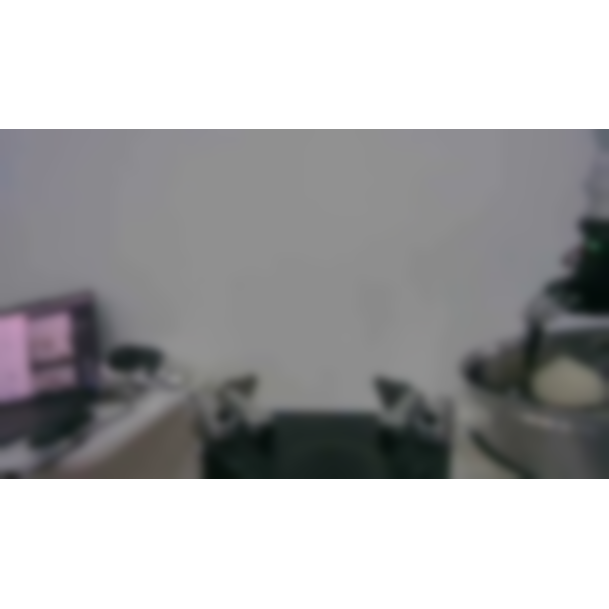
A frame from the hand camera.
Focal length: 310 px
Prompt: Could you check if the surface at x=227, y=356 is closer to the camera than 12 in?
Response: no

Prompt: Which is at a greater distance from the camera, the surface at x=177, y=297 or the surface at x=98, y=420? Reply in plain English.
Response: Of the two, the surface at x=177, y=297 and the surface at x=98, y=420, the farther is the surface at x=177, y=297.

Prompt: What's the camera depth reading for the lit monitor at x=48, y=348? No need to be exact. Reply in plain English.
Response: The z-distance from the camera to the lit monitor at x=48, y=348 is 30 in.

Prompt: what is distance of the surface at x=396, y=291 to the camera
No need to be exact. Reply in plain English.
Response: From the lens, the surface at x=396, y=291 is about 26 in away.

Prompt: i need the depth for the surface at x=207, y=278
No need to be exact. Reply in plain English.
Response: The surface at x=207, y=278 is at a depth of 29 in.

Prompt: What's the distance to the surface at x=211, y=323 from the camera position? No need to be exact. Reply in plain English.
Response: In camera coordinates, the surface at x=211, y=323 has a depth of 29 in.

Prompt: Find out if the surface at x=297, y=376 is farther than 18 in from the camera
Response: yes

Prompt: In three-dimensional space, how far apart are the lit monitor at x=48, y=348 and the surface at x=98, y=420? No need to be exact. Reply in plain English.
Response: The segment joining the lit monitor at x=48, y=348 and the surface at x=98, y=420 has a length of 14 in.

